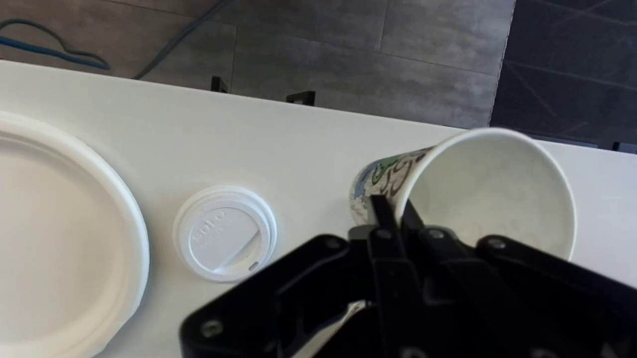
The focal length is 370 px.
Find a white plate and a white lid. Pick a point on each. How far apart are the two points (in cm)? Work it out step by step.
White plate: pixel (59, 239), depth: about 30.7 cm
White lid: pixel (225, 233), depth: about 32.1 cm
Gap across the image: about 13.5 cm
Depth gap = 32.1 - 30.7 = 1.4 cm
Straight-line distance = sqrt(gap across the image^2 + depth gap^2) = sqrt(13.5^2 + 1.4^2) = 13.6 cm
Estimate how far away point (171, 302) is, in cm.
34.0
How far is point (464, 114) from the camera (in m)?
1.267
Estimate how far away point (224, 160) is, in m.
0.324
